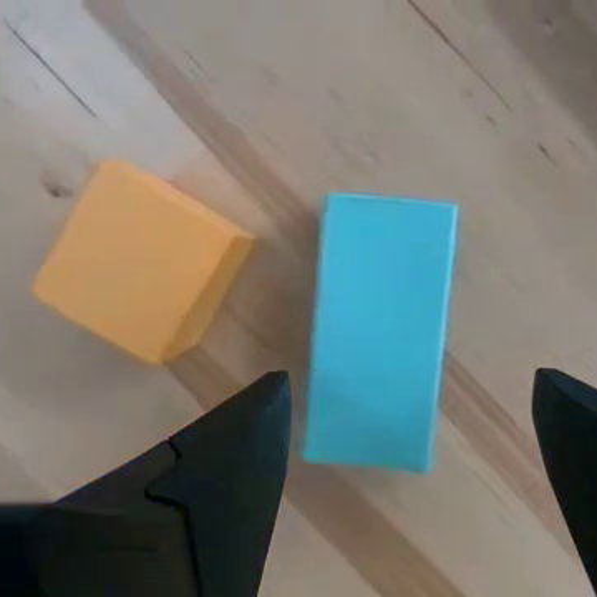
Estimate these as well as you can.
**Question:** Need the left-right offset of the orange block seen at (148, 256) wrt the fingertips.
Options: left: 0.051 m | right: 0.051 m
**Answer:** left: 0.051 m

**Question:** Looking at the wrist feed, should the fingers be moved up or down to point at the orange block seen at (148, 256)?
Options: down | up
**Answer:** up

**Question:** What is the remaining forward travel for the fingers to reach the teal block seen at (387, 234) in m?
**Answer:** 0.016 m

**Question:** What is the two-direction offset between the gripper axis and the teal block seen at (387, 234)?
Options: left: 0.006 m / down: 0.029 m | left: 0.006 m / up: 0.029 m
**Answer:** left: 0.006 m / up: 0.029 m

